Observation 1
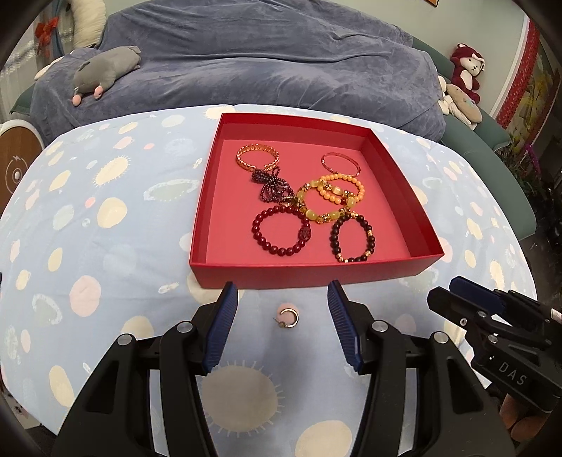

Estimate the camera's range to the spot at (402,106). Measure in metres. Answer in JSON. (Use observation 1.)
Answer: {"estimate_m": 0.823}
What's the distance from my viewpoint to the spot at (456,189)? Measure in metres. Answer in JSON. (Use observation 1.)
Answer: {"estimate_m": 0.361}
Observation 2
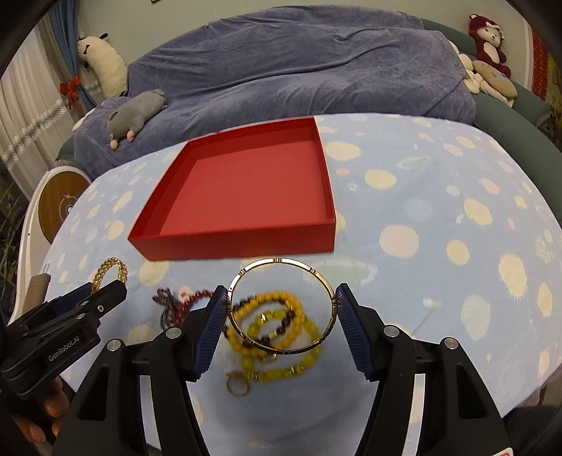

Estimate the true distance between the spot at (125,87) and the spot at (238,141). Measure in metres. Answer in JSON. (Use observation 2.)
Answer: {"estimate_m": 1.670}
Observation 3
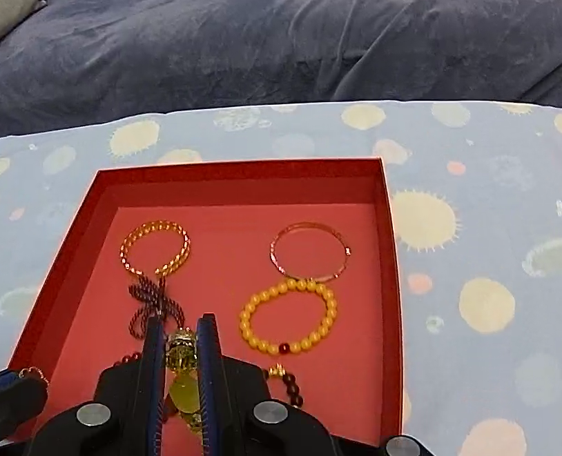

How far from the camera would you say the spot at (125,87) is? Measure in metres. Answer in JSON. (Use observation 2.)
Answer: {"estimate_m": 1.056}
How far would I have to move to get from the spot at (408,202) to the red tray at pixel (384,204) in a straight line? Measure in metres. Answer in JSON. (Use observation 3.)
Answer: {"estimate_m": 0.062}
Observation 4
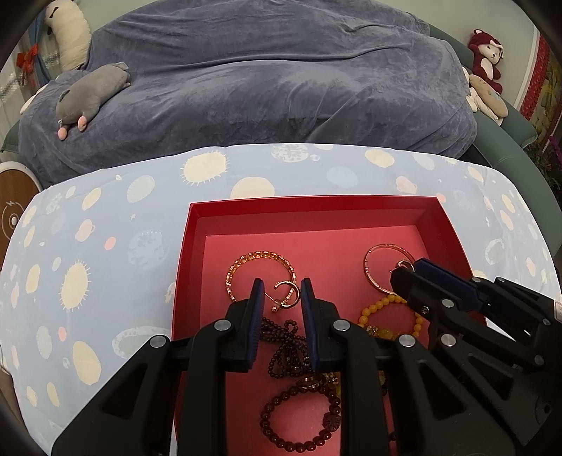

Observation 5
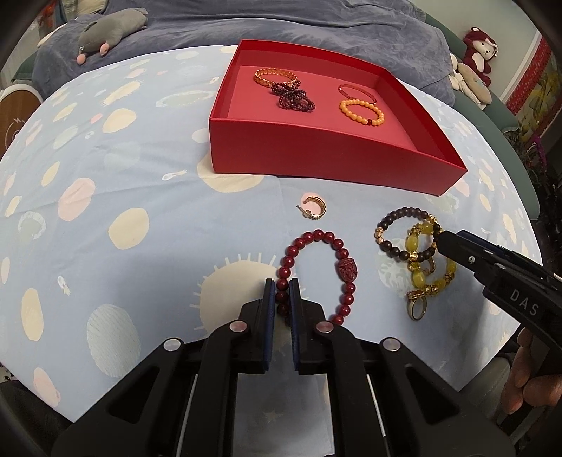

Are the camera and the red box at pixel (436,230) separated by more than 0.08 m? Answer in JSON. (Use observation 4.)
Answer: {"estimate": true}
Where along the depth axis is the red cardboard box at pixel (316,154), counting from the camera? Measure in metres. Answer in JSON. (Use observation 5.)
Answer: {"estimate_m": 0.146}
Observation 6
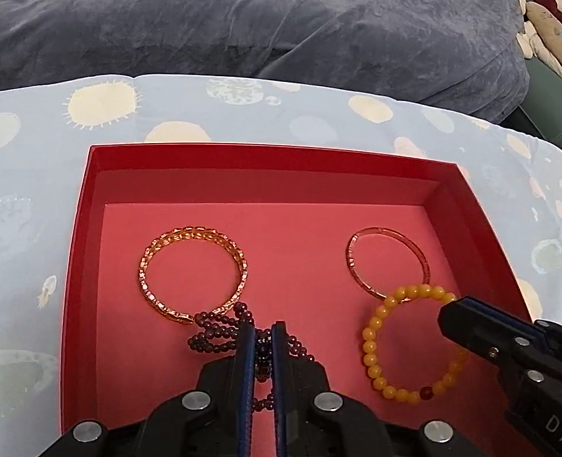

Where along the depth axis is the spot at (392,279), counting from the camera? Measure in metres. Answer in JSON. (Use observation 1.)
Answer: {"estimate_m": 0.211}
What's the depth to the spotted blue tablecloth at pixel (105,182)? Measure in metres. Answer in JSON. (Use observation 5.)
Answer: {"estimate_m": 0.137}
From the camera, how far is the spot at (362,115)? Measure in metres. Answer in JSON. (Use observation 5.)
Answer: {"estimate_m": 0.237}
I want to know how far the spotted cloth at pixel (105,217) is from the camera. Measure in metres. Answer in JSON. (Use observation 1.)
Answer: {"estimate_m": 0.199}
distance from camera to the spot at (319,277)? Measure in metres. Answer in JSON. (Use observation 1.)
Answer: {"estimate_m": 0.174}
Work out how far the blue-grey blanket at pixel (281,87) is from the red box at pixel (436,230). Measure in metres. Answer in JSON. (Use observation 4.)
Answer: {"estimate_m": 0.619}
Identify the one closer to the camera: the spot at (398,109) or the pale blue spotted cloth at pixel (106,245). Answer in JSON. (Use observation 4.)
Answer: {"estimate": "pale blue spotted cloth at pixel (106,245)"}
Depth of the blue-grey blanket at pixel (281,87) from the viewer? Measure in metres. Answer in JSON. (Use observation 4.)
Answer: {"estimate_m": 0.581}
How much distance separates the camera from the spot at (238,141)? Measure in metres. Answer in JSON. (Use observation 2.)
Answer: {"estimate_m": 0.362}
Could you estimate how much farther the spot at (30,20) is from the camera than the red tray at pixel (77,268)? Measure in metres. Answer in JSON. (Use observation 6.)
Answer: {"estimate_m": 0.332}
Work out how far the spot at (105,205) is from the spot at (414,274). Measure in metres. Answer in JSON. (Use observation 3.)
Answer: {"estimate_m": 0.266}
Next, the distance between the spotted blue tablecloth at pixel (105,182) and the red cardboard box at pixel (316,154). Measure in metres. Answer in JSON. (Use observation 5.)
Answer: {"estimate_m": 0.176}
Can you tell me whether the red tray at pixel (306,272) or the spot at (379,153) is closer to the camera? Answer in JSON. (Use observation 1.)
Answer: {"estimate": "red tray at pixel (306,272)"}
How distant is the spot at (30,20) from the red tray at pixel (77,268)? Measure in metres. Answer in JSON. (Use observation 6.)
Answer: {"estimate_m": 0.662}
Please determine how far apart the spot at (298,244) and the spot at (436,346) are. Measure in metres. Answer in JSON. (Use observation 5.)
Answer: {"estimate_m": 0.141}
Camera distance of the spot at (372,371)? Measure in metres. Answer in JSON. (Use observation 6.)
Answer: {"estimate_m": 0.177}
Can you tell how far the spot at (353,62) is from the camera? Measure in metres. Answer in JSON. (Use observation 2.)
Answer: {"estimate_m": 0.853}
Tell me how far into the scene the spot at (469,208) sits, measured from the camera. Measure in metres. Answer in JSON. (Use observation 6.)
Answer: {"estimate_m": 0.221}
